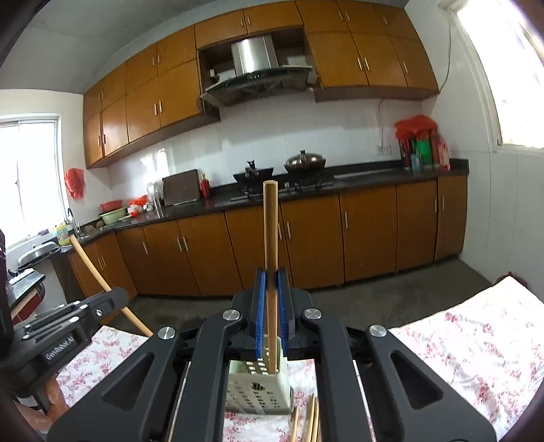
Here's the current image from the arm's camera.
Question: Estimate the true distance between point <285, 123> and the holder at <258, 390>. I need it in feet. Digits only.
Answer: 6.2

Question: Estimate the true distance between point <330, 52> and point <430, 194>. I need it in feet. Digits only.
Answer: 4.3

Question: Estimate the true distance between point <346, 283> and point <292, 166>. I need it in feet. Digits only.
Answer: 3.2

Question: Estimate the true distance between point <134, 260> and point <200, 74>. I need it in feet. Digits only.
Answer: 5.7

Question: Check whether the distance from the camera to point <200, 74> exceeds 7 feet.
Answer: no

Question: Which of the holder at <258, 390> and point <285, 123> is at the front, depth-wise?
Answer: holder at <258, 390>

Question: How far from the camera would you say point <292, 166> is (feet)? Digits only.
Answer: 4.9

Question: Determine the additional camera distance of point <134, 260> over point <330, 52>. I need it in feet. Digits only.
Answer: 1.4

